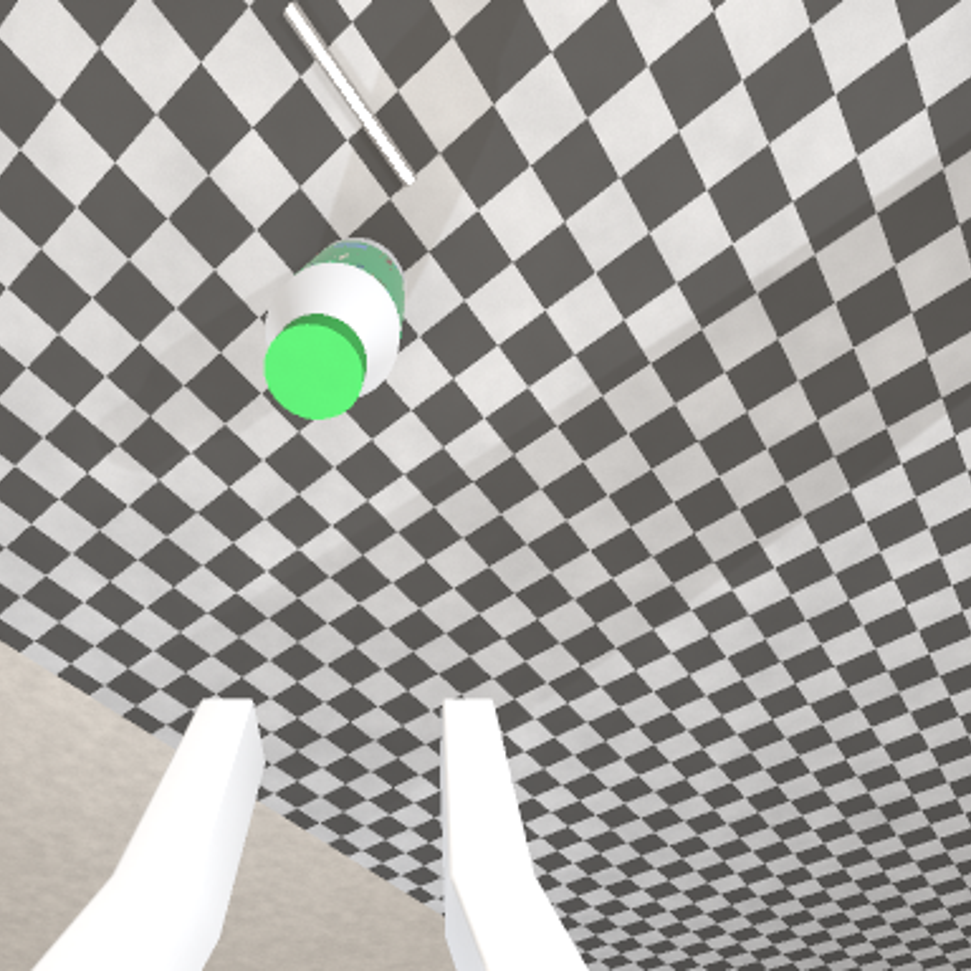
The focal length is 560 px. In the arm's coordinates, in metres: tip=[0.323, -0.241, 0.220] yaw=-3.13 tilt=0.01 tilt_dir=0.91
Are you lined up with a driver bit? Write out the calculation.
Driver bit: at (347, 92)
Spot straight below the gripper: (404, 326)
Gap right in the picture ≈ -0.023 m
Gap up in the picture ≈ 0.099 m
Picture right, in the arm's axes = (cos(yaw), sin(yaw)) = (cos(-3.13), sin(-3.13)) = (-1.000, -0.012)
Picture up, in the arm's axes = (-sin(yaw), cos(yaw)) = (0.012, -1.000)
Move = gap right · picture right + gap up · picture up = -0.023 · (-1.000, -0.012) + 0.099 · (0.012, -1.000) = (0.024, -0.099) m
New position = tip + move = (0.323, -0.241) + (0.024, -0.099) = (0.347, -0.340) m
Length of the move = √(0.024² + (-0.099)²) = 0.102 m
Lined up (within 0.02 m)? 0.102 ≥ 0.02, so no
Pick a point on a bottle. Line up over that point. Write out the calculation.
Bottle: at (327, 347)
Spot straight below the gripper: (404, 326)
Gap right in the picture ≈ -0.019 m
Gap up in the picture ≈ 0.026 m (as if seen from straight overhead; perspective puts the point's pixel below the landing spot)
Picture right, in the arm's axes = (cos(yaw), sin(yaw)) = (cos(-3.13), sin(-3.13)) = (-1.000, -0.012)
Picture up, in the arm's axes = (-sin(yaw), cos(yaw)) = (0.012, -1.000)
Move = gap right · picture right + gap up · picture up = -0.019 · (-1.000, -0.012) + 0.026 · (0.012, -1.000) = (0.019, -0.026) m
New position = tip + move = (0.323, -0.241) + (0.019, -0.026) = (0.342, -0.267) m
Length of the move = √(0.019² + (-0.026)²) = 0.032 m
Lined up before the move (within 0.02 m)? 0.032 ≥ 0.02, so no
